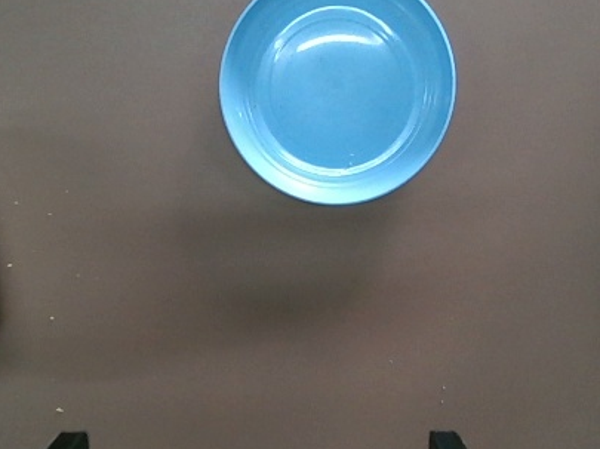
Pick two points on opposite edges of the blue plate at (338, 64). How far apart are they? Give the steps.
True size ≈ 19.7 cm
Edge pixels: (220, 83), (455, 83)
Size in the image = 455 - 220 = 235 px
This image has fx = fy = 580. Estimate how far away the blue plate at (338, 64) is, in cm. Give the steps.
Distance from the camera = focal length · true size / size in the image = 580 · 19.7 / 235 = 48.6 cm
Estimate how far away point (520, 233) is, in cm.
53.6
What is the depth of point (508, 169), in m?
0.521
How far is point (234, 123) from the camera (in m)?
0.495
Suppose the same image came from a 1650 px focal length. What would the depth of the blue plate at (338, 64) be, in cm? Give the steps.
Distance from the camera = focal length · true size / size in the image = 1650 · 19.7 / 235 = 138.3 cm
